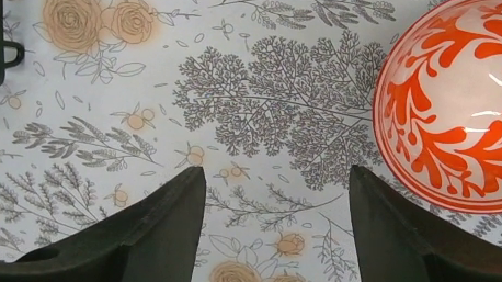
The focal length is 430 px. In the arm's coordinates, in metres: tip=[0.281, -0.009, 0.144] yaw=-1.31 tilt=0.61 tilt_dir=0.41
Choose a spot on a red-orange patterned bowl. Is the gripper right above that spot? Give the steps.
Red-orange patterned bowl: at (497, 93)
Going straight down, the gripper lands at: (299, 94)
Error right in the picture: about 0.115 m
Error up in the picture: about 0.007 m
Picture right, in the arm's axes = (cos(yaw), sin(yaw)) = (cos(-1.31), sin(-1.31)) = (0.258, -0.966)
Picture up, in the arm's axes = (-sin(yaw), cos(yaw)) = (0.966, 0.258)
Move = error right * picture right + error up * picture up = 0.115 * (0.258, -0.966) + 0.007 * (0.966, 0.258) = (0.036, -0.109) m
Target = tip + move = (0.281, -0.009) + (0.036, -0.109) = (0.317, -0.118) m
Length of the move = sqrt(0.036^2 + (-0.109)^2) = 0.115 m
Lined up (within 0.02 m)? 0.115 >= 0.02, so no
